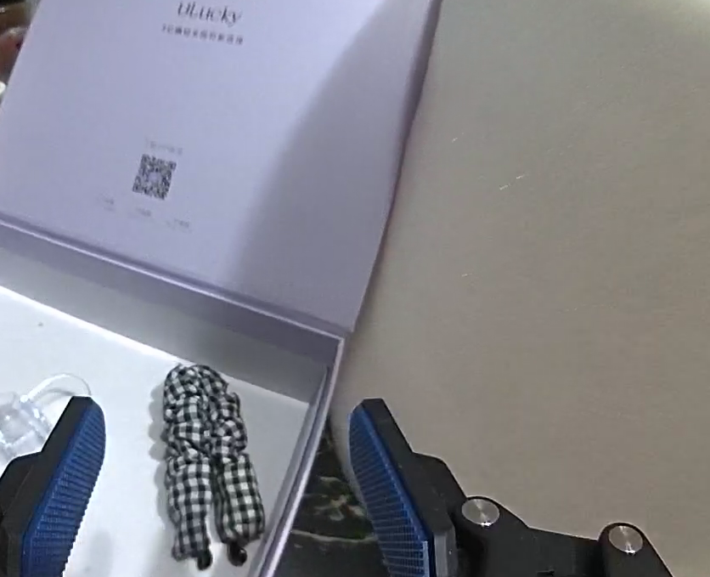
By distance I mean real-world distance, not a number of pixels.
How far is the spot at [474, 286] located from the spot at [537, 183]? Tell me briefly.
Best guess: 4.6cm.
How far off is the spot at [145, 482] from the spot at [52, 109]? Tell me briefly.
My estimate is 19.9cm.
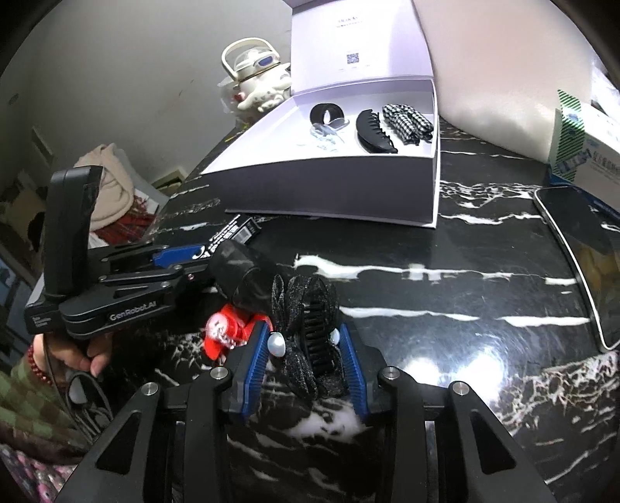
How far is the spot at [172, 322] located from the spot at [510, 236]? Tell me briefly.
Best guess: 29.0cm.
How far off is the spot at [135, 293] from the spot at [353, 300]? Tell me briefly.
My estimate is 13.9cm.
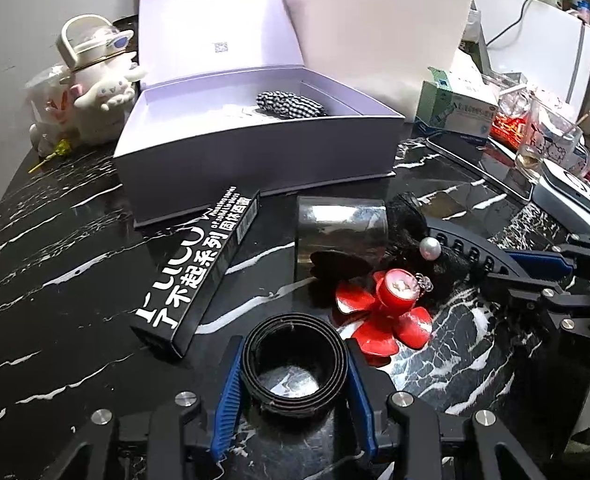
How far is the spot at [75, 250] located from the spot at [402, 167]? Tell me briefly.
Best guess: 29.8cm.
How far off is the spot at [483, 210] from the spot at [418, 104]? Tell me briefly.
My estimate is 20.8cm.
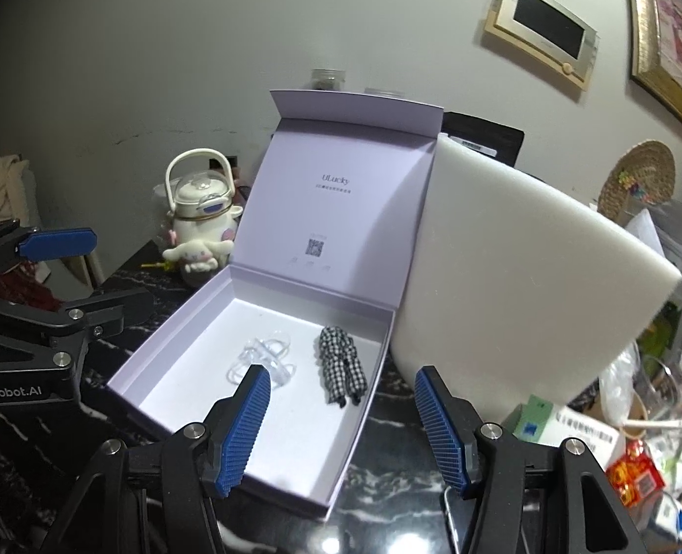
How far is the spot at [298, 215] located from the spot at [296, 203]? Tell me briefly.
Best guess: 1.7cm.
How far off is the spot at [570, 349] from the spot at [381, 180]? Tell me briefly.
My estimate is 27.2cm.
